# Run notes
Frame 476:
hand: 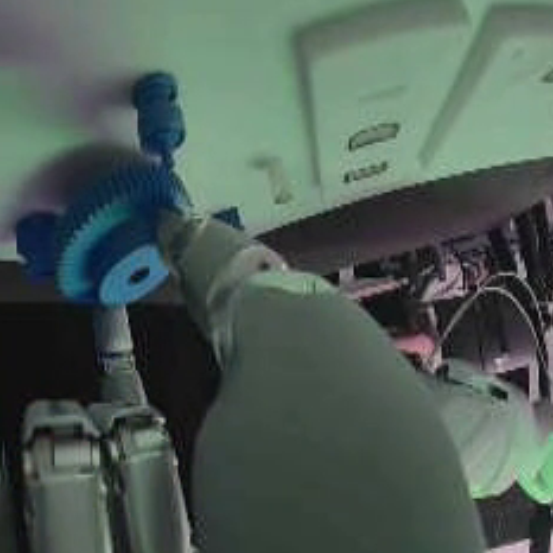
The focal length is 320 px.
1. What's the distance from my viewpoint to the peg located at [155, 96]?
3.2 inches
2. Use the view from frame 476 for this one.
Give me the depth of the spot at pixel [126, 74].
3.0 inches
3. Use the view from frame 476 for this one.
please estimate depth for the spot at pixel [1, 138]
2.7 inches
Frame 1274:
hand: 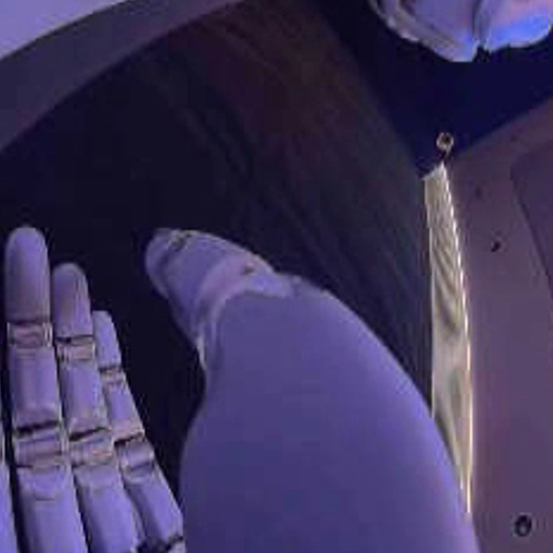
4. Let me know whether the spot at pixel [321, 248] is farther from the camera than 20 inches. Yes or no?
yes
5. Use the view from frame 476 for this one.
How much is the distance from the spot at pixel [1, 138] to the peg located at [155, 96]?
1.9 inches
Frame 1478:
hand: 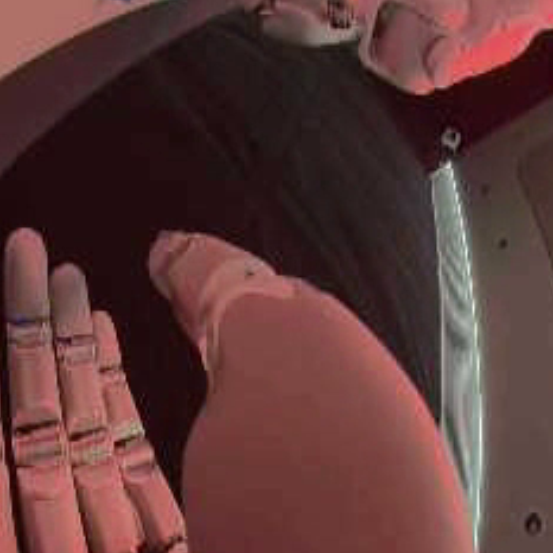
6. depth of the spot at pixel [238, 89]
43.4 inches
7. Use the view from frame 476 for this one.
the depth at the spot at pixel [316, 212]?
9.7 inches
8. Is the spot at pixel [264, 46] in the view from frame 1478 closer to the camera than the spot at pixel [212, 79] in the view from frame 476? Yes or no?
no
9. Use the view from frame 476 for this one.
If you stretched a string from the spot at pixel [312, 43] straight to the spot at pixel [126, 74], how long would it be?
2.0 inches
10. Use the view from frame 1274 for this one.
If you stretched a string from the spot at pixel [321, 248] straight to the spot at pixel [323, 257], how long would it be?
1.1 inches
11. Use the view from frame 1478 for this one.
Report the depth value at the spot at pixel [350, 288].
45.1 inches
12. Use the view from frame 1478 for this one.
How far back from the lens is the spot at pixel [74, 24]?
7.7 inches
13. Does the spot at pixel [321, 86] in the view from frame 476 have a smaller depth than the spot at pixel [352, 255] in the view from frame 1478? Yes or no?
yes
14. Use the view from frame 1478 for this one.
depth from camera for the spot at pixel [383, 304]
50.9 inches
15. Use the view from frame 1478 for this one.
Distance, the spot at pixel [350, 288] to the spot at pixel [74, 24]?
41.4 inches
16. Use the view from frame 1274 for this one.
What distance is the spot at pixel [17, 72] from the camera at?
7.1 inches
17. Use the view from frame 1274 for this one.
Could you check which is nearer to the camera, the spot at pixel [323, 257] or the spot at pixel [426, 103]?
the spot at pixel [323, 257]
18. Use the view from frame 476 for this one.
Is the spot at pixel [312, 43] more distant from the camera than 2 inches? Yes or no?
yes
